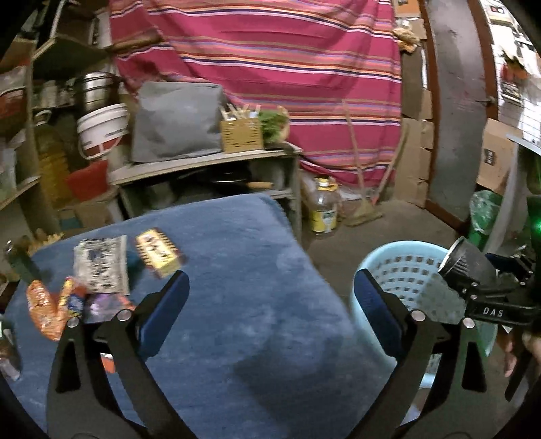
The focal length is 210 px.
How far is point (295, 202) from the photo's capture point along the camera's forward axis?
91.2 centimetres

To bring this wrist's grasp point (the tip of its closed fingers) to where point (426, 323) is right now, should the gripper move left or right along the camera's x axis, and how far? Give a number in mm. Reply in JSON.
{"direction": "right", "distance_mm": 61}

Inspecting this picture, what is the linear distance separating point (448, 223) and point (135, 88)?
90.01 inches

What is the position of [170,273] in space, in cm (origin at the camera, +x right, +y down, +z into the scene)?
(-15.9, 9.2, 29.6)

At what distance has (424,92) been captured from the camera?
104.9cm

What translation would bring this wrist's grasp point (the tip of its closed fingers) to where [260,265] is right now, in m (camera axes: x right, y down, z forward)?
(-0.014, 0.038, 0.163)

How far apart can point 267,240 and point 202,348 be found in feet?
0.669

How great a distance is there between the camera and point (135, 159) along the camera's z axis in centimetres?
85.8

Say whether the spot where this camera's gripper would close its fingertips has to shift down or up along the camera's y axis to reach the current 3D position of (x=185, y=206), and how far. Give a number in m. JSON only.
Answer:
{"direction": "up", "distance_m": 0.056}

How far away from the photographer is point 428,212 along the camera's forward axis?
1.339 meters

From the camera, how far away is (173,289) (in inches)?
3.52

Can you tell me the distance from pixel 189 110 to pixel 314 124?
0.777 meters

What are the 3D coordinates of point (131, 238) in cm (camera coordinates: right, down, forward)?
(-29.5, 4.9, 36.9)

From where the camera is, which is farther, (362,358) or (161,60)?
(161,60)

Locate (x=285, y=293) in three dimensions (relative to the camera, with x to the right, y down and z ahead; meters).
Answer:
(0.019, 0.097, 0.248)

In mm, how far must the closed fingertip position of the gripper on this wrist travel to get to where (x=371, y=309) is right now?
67

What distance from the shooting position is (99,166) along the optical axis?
63.1 centimetres

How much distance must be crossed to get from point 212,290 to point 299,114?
1149 mm

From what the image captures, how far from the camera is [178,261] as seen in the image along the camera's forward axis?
0.995 ft

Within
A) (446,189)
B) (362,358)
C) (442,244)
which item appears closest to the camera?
(362,358)

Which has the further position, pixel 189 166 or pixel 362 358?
pixel 189 166

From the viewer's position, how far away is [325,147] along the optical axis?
4.144 feet

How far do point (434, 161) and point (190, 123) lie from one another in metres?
1.636

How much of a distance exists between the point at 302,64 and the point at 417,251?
1159 millimetres

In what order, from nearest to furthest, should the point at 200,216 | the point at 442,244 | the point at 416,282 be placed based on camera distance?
1. the point at 416,282
2. the point at 200,216
3. the point at 442,244

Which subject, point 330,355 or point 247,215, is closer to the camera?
point 330,355

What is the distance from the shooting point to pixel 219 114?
0.756 metres
